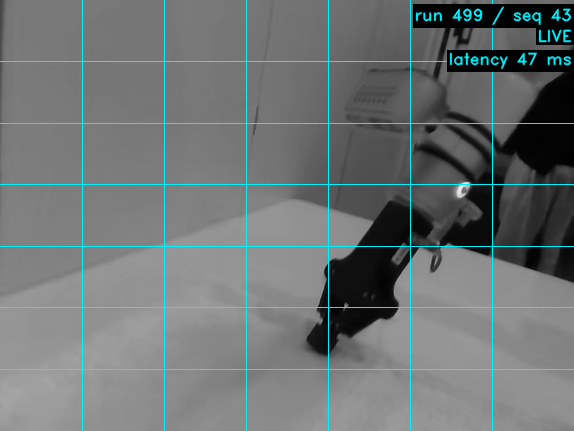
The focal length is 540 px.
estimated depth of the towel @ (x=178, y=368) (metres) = 0.422
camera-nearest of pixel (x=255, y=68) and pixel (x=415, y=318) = pixel (x=415, y=318)
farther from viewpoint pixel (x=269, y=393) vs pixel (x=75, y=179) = pixel (x=75, y=179)
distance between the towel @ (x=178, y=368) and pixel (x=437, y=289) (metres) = 0.364
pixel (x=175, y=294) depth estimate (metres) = 0.534
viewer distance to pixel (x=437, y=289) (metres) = 0.666
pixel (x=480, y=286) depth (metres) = 0.698
